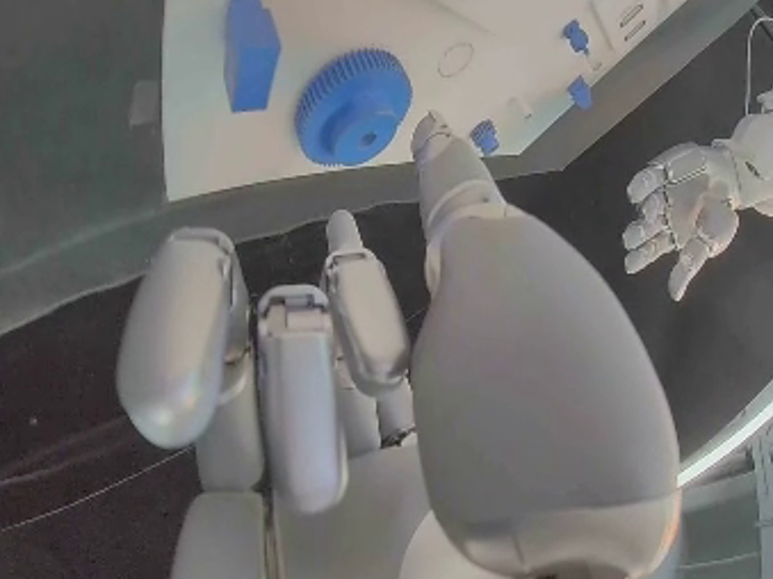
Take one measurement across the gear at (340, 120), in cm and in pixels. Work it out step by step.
Actual span ≈ 5.8 cm
Edge pixels: (306, 155), (399, 62)
Apparent span = √((399 − 306)² + (155 − 62)²) = 132 px
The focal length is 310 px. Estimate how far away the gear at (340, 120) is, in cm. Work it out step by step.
Distance from the camera = focal length × actual span ÷ apparent span = 310 × 5.8 ÷ 132 = 13.6 cm
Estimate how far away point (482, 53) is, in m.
0.171
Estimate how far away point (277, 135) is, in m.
0.138
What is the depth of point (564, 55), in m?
0.223
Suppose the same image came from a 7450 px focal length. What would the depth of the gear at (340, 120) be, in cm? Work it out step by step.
Distance from the camera = focal length × actual span ÷ apparent span = 7450 × 5.8 ÷ 132 = 327.3 cm
